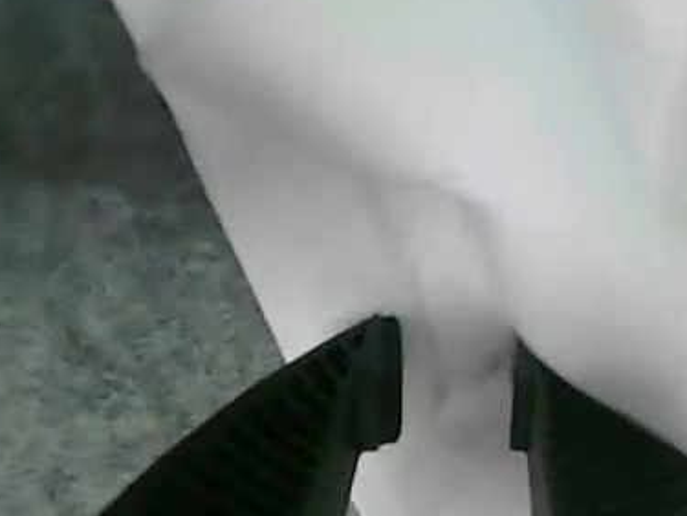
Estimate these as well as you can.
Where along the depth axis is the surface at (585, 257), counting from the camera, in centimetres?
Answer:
11.3 centimetres or so.
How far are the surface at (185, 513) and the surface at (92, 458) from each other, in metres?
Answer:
0.066 metres
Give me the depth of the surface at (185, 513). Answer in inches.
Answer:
The camera is 3.6 inches from the surface at (185, 513).
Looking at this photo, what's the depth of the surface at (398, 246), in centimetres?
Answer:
The surface at (398, 246) sits about 11.9 centimetres away.
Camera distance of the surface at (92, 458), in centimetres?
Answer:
That's 15.2 centimetres.
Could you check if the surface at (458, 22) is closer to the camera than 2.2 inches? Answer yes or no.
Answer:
No
